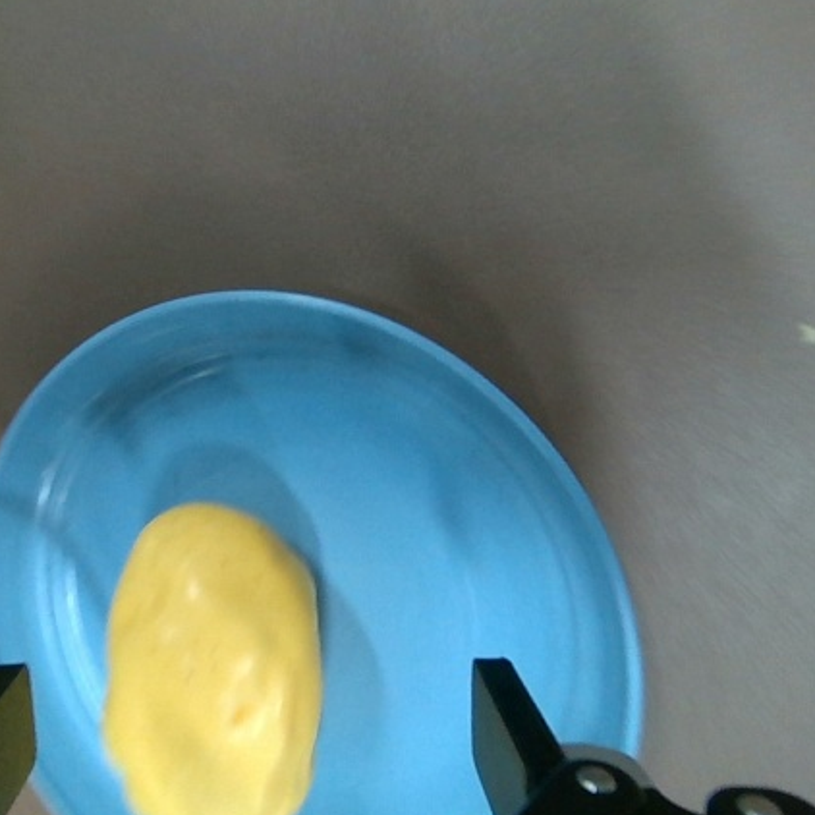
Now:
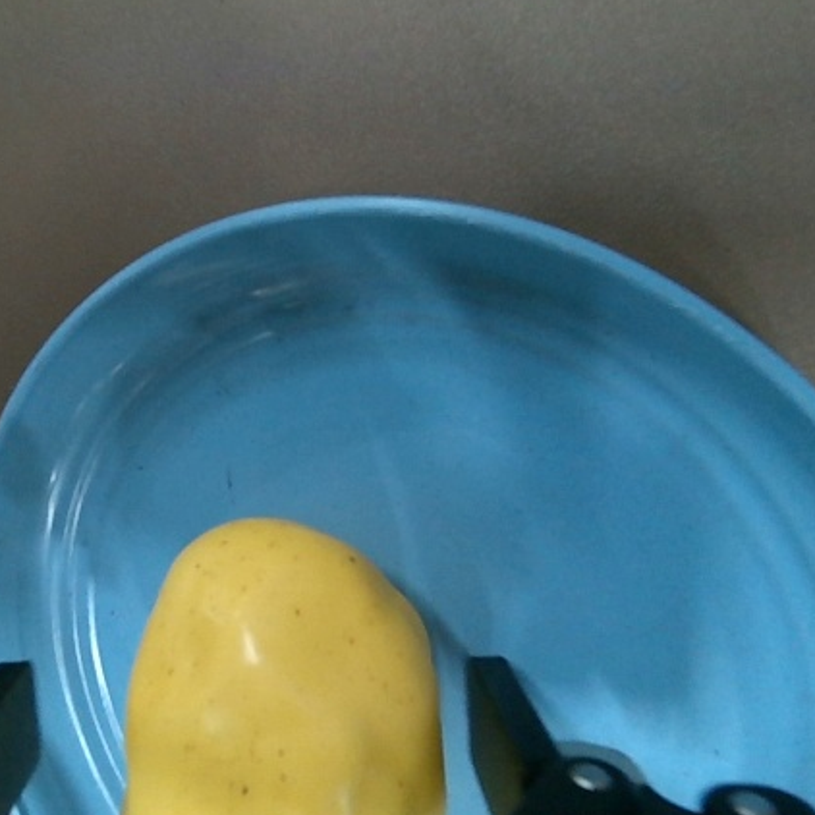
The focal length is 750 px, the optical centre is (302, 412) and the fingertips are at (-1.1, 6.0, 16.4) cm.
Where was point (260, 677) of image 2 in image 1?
[199, 604]
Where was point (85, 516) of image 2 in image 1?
[68, 505]
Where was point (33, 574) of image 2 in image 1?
[26, 553]
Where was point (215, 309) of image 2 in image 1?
[168, 357]
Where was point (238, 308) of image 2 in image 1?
[185, 356]
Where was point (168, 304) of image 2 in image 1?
[138, 349]
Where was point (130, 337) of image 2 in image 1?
[109, 372]
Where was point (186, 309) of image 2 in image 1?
[146, 357]
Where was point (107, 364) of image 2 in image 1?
[91, 393]
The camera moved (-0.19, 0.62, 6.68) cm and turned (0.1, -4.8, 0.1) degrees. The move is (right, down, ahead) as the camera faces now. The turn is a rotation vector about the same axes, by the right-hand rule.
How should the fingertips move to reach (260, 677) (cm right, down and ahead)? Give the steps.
Match in image 1: (199, 604)
Lens distortion: small
With the camera's turn undone = (199, 604) rotated by (-0.1, 4.8, -0.1) degrees = (263, 604)
Shift in y = 604 - 677 = -73 px
Pixels from centre = 604 - 412 = 192 px
Depth = (focal length * move down - pixels from centre * move ahead) / shift = (750 * 0.62 - 192 * 6.68) / (-73) = (465 - 1282.56) / (-73) = -817.56 / (-73) = 11.2 cm
Right of the camera = (x - centre x) * depth / focal length = (260 - 302) * 11.2 / 750 = -0.6 cm
Down from the camera = (y - centre y) * depth / focal length = (677 - 412) * 11.2 / 750 = 4.0 cm
Offset = (right, down, depth) - fingertips = (-0.6, 4.0, 11.2) - (-1.1, 6.0, 16.4) = (0.5, -2.0, -5.2) cm
If I closed now, would that point be between the fingertips? no
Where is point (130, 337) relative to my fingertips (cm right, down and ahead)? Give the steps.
Match in image 1: (109, 372)
Lens distortion: small
With the camera's turn undone = (109, 372) rotated by (-0.1, 4.8, -0.1) degrees = (175, 374)
Shift in x = 175 - 130 = 45 px
Pixels from centre = 175 - 302 = -127 px
Depth = (focal length * move right - pixels from centre * move ahead) / shift = (750 * (-0.19) - (-127) * 6.68) / 45 = (-142.5 - (-848.36)) / 45 = 705.86 / 45 = 15.7 cm
Right of the camera = (x - centre x) * depth / focal length = (130 - 302) * 15.7 / 750 = -3.6 cm
Down from the camera = (y - centre y) * depth / focal length = (337 - 412) * 15.7 / 750 = -1.6 cm
Offset = (right, down, depth) - fingertips = (-3.6, -1.6, 15.7) - (-1.1, 6.0, 16.4) = (-2.5, -7.6, -0.7) cm
If I closed now, would that point be between the fingertips? no
